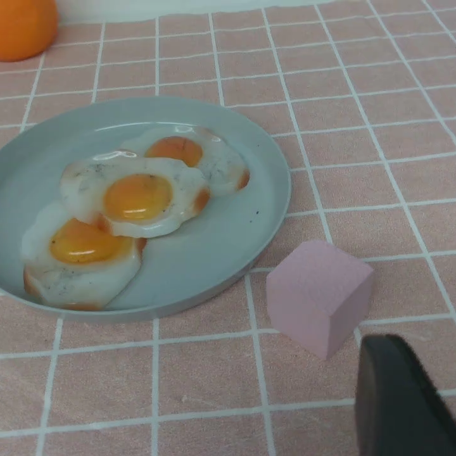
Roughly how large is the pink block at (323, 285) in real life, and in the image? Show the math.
True span: about 4.7 cm
Endpoints: (289, 337), (345, 252)
Span in pixels = sqrt((345 - 289)^2 + (337 - 252)^2) = 102 px
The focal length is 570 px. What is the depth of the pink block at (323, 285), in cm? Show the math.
Depth = focal length * true span / span in pixels = 570 * 4.7 / 102 = 26.3 cm
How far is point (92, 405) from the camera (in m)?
0.254
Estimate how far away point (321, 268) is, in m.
0.256
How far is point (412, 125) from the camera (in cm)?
38.3
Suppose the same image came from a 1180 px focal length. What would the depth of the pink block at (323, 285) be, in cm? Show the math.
Depth = focal length * true span / span in pixels = 1180 * 4.7 / 102 = 54.4 cm
